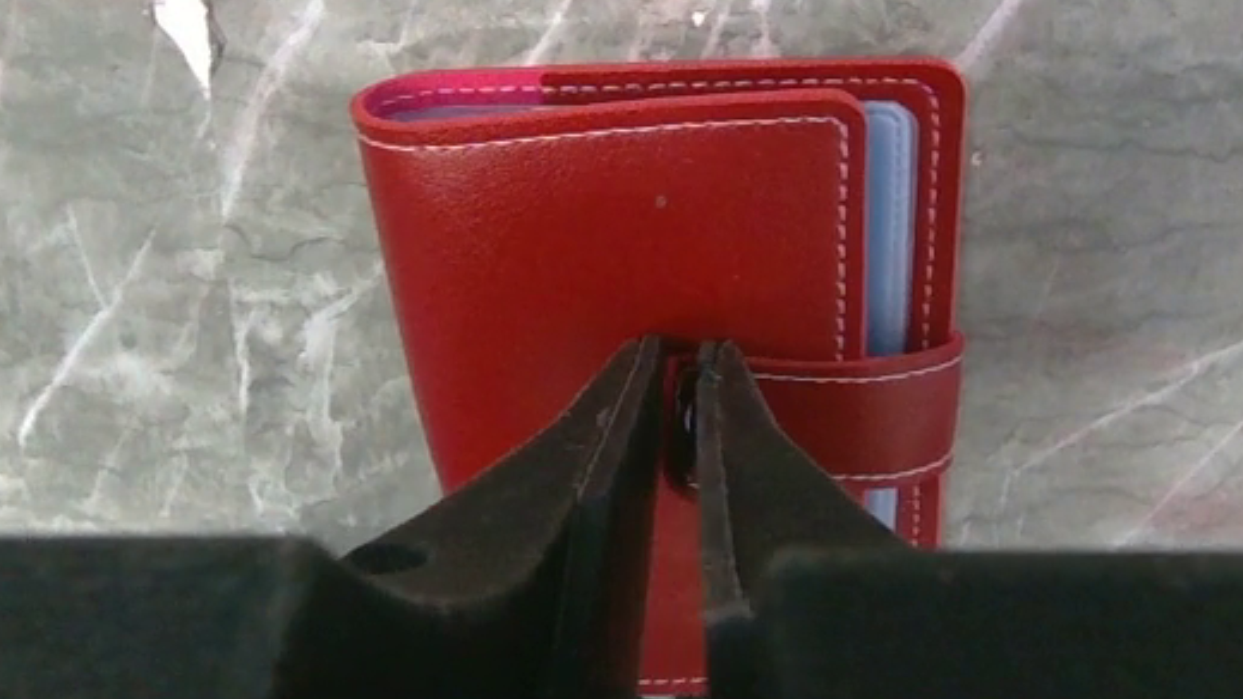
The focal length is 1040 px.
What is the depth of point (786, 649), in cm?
3.1
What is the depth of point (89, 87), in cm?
14.2
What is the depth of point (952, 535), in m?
0.178
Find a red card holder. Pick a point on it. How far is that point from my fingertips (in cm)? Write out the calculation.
Where the fingertips would meet: pixel (670, 363), depth ≈ 14.9 cm
Red card holder: pixel (619, 202), depth ≈ 13.5 cm
Forward = object depth - fingertip depth = 13.5 - 14.9 = -1.4 cm
Right of the fingertips ≈ -0.6 cm
Down from the fingertips ≈ -2.3 cm
Total distance = sqrt(forward^2 + right^2 + down^2) = sqrt((-1.4)^2 + (-0.6)^2 + (-2.3)^2) = 2.8 cm
